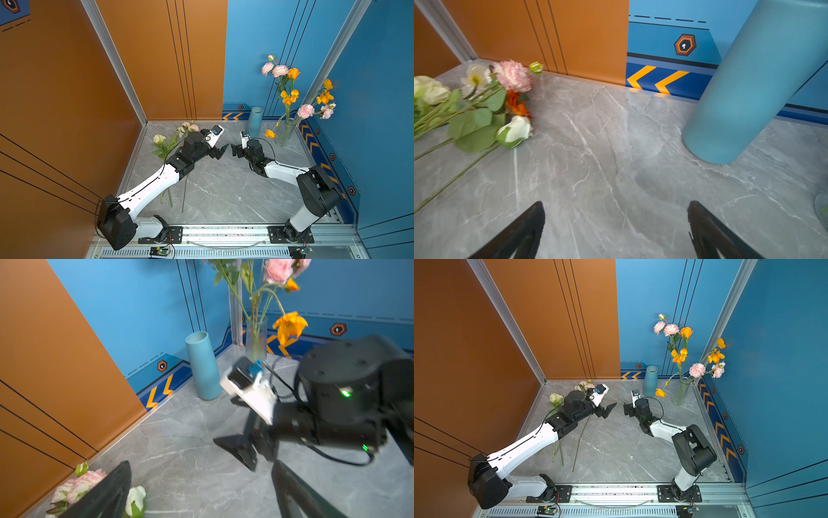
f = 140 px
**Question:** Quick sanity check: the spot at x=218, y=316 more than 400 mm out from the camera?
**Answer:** yes

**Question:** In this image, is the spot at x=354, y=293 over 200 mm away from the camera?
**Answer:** yes

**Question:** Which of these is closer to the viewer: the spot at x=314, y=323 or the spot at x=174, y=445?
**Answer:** Closer: the spot at x=174, y=445

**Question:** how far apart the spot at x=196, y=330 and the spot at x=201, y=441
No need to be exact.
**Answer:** Best guess: 427 mm.

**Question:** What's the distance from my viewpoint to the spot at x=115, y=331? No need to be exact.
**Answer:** Roughly 420 mm from the viewpoint.

